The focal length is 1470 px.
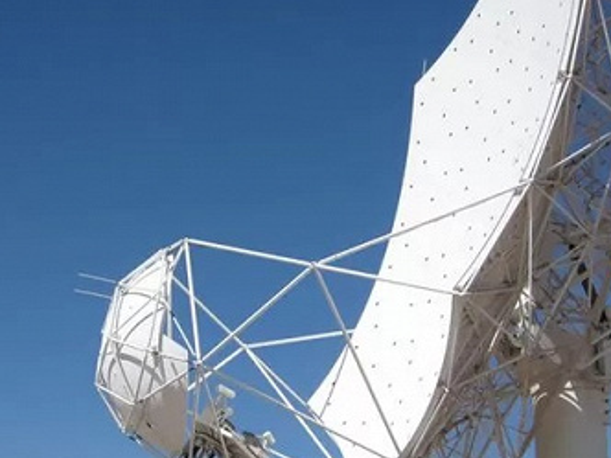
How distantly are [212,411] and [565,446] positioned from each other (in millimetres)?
7026

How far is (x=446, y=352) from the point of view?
85.3 feet

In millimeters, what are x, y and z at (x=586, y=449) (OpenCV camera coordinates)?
(5463, 4313, 28973)

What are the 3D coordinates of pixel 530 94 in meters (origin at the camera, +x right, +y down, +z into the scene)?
(4.01, -2.39, 26.68)

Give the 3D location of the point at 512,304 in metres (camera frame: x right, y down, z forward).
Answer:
(3.74, 1.37, 26.93)

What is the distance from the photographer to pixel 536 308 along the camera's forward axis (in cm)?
2735

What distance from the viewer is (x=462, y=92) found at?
30.0m

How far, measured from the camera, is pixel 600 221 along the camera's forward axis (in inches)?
1069

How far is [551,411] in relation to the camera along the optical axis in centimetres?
2930

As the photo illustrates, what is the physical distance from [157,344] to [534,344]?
23.0 feet

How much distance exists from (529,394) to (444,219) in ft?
12.4

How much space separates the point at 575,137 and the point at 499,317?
138 inches

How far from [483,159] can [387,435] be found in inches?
220

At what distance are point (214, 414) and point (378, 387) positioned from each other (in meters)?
3.65

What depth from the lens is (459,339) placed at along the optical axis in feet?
86.5

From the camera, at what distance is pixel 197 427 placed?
27866 millimetres

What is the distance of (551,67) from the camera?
26.1 m

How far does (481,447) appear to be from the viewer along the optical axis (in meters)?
28.9
